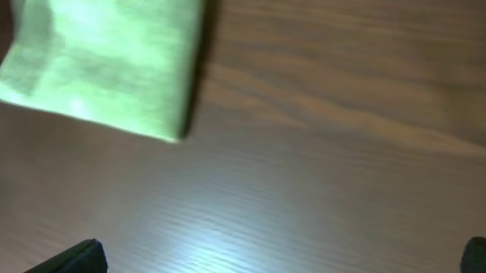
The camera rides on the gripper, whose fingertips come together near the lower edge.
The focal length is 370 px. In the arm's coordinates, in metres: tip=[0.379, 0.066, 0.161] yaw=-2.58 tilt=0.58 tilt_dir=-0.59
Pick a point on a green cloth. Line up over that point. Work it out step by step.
Green cloth: at (97, 65)
Where the gripper would land: (341, 203)
Offset right in the image: about -0.178 m
Offset up in the image: about 0.102 m
Image right, in the arm's axes = (cos(yaw), sin(yaw)) = (cos(-2.58), sin(-2.58)) = (-0.846, -0.533)
Image up, in the arm's axes = (-sin(yaw), cos(yaw)) = (0.533, -0.846)
Move = offset right * image right + offset up * image up = -0.178 * (-0.846, -0.533) + 0.102 * (0.533, -0.846) = (0.205, 0.009) m
New position = tip + move = (0.379, 0.066) + (0.205, 0.009) = (0.584, 0.075) m
Length of the move = sqrt(0.205^2 + 0.009^2) = 0.205 m
Lined up before moving (within 0.02 m)? 0.205 >= 0.02, so no
